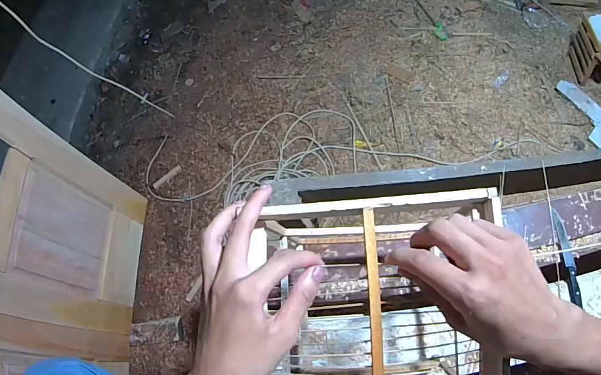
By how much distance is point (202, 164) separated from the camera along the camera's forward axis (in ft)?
4.78

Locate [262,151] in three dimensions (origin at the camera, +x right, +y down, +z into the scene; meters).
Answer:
(-0.139, -0.131, 1.415)

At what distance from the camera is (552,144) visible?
1211mm

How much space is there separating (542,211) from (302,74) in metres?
1.13

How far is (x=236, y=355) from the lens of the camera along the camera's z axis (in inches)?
10.00

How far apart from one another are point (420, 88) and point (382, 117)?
197 millimetres

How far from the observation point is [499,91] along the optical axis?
1.33m

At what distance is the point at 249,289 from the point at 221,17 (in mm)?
1840

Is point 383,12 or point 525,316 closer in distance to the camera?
point 525,316

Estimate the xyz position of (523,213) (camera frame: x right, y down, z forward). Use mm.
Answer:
(409, 60, 626)

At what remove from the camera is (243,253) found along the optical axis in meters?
0.29

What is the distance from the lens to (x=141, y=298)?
1.29 metres

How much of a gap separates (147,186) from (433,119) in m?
1.14

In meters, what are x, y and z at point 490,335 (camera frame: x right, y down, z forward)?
(0.130, 0.108, 0.232)

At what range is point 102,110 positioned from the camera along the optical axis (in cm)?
173.6

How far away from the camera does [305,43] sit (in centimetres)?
157.9

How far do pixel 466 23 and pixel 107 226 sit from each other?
1.65 meters

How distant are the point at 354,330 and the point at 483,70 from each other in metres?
1.23

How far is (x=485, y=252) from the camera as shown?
235 mm
